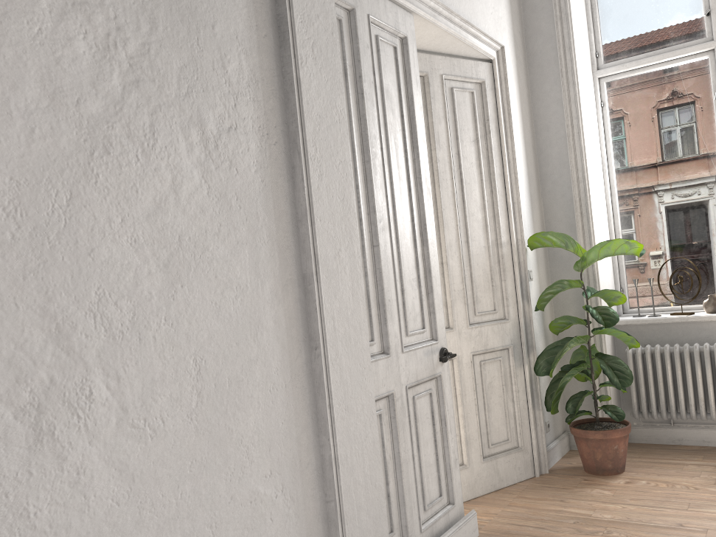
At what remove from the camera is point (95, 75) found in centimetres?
182

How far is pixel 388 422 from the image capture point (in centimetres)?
296

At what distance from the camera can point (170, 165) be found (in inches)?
79.2

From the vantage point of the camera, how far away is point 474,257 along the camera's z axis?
4233mm

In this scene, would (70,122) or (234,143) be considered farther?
(234,143)

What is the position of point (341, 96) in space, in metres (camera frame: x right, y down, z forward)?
(-0.07, -0.74, 2.83)

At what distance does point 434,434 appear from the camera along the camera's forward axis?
3.31 meters

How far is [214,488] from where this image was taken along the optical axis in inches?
79.8

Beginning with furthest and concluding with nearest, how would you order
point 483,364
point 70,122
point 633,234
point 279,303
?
1. point 633,234
2. point 483,364
3. point 279,303
4. point 70,122

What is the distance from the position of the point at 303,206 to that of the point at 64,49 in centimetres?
99

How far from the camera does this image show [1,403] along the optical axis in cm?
152

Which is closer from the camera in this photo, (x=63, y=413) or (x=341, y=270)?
(x=63, y=413)

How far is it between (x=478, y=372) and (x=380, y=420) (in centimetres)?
143

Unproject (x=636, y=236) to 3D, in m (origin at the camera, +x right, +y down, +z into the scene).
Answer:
(2.18, -0.25, 5.10)

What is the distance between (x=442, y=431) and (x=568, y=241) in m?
1.76

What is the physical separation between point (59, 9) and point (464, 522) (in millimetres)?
2883

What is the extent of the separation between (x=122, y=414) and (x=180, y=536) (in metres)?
0.42

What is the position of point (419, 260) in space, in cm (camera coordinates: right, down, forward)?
(32, -4, 337)

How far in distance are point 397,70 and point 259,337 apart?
1.76m

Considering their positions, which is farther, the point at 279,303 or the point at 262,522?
the point at 279,303

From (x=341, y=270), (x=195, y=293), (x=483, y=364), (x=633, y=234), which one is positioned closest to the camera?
(x=195, y=293)

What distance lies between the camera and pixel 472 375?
4.12m

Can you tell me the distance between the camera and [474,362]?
416cm
